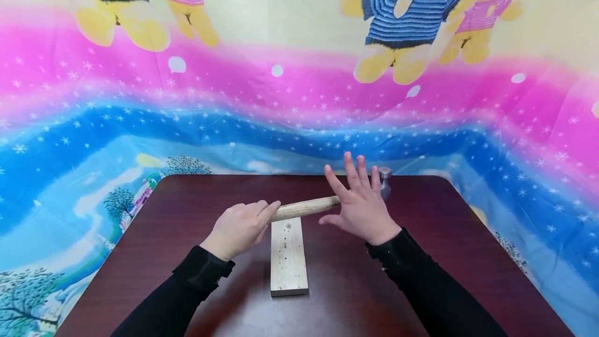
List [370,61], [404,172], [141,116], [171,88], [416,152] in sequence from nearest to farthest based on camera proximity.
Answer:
1. [370,61]
2. [171,88]
3. [141,116]
4. [416,152]
5. [404,172]

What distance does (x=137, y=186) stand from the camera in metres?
0.696

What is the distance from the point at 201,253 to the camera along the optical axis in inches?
13.84

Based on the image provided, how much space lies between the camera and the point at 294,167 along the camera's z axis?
2.493 feet

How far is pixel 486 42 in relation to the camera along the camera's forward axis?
1.651 ft

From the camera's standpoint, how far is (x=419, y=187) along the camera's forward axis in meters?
0.861

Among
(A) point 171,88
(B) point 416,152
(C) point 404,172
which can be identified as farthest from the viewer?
(C) point 404,172

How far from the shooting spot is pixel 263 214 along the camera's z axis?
1.275 ft

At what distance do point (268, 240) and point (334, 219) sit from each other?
8.43 inches

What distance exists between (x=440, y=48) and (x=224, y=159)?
2.175ft

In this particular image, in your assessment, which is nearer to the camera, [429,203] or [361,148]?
[361,148]

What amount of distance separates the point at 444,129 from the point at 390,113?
0.581 feet

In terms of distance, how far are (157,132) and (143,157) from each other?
12.6 cm

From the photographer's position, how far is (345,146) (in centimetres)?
66.1

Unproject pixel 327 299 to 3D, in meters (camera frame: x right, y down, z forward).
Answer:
(0.061, 0.315, 0.479)

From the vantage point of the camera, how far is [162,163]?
722 mm

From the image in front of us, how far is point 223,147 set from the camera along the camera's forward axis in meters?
0.696

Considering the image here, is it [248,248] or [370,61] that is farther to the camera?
[370,61]

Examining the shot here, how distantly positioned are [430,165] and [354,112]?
0.389 meters

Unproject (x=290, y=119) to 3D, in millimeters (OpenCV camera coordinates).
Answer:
(-23, -142, 576)

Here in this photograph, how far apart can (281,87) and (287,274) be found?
0.467 m

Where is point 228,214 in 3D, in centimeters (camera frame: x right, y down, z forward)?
(-12.5, 9.1, 39.2)

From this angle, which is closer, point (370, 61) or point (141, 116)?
point (370, 61)
